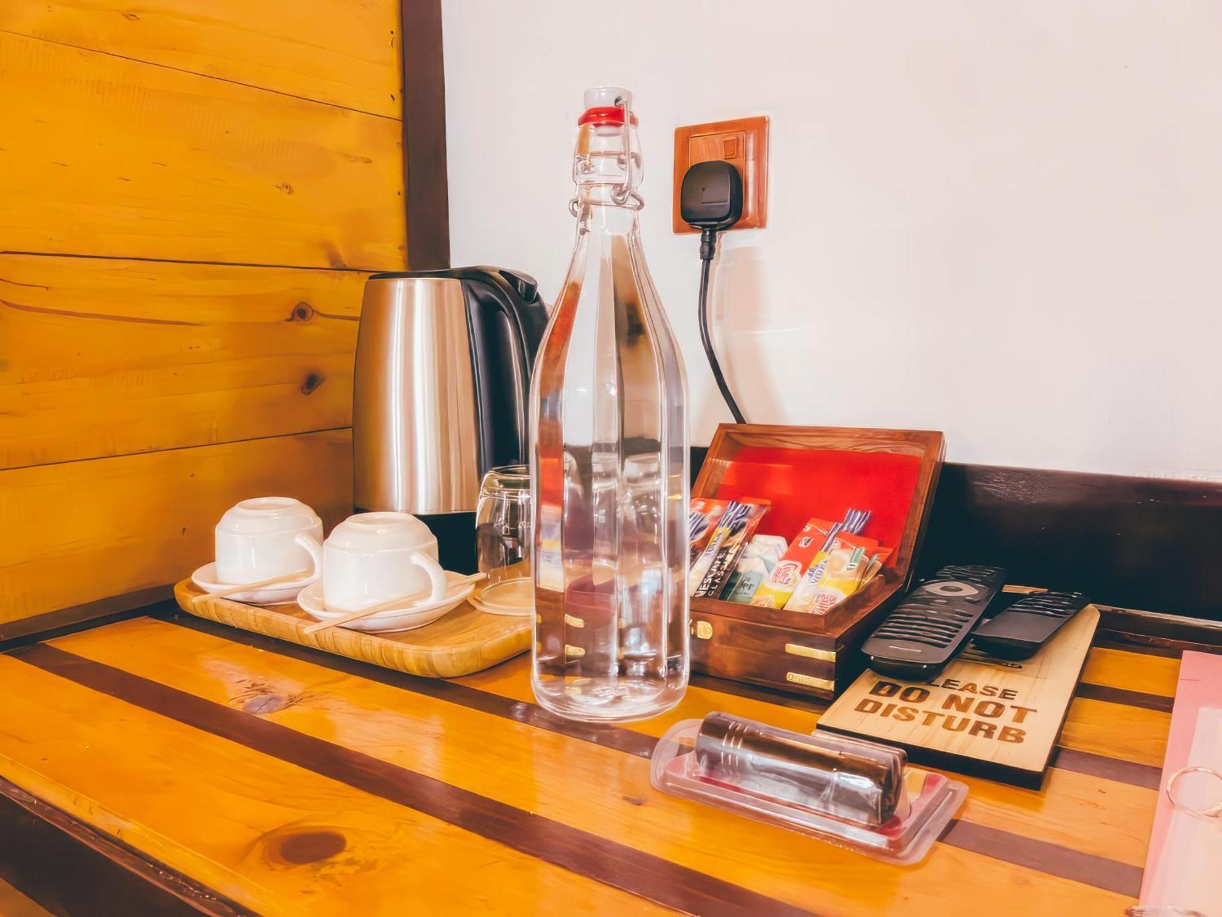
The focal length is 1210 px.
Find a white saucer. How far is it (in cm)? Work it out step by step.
Position in the image: (386, 616)
Edges: (302, 610), (465, 599)
Size in pixels = sqrt((465 - 302)^2 + (610 - 599)^2) = 163 px
True size: about 10.6 cm
Distance = focal length * true size / size in pixels = 1210 * 10.6 / 163 = 78.7 cm
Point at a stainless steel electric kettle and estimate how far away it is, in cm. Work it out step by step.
Position in the image: (440, 384)
Edges: (401, 511), (481, 266)
Size in pixels = sqrt((481 - 401)^2 + (511 - 266)^2) = 258 px
True size: about 20.1 cm
Distance = focal length * true size / size in pixels = 1210 * 20.1 / 258 = 94.3 cm
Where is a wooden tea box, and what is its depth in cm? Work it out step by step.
Position in the image: (795, 500)
Edges: (756, 683), (859, 429)
Size in pixels = sqrt((859 - 756)^2 + (683 - 429)^2) = 274 px
True size: about 18.9 cm
Distance = focal length * true size / size in pixels = 1210 * 18.9 / 274 = 83.5 cm
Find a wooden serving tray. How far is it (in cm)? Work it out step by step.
Position in the image: (386, 650)
Edges: (178, 604), (528, 648)
Size in pixels = sqrt((528 - 178)^2 + (648 - 604)^2) = 353 px
True size: about 22.7 cm
Distance = focal length * true size / size in pixels = 1210 * 22.7 / 353 = 77.8 cm
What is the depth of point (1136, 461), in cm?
81.4
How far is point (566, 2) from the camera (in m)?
1.030
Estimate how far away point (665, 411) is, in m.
0.732
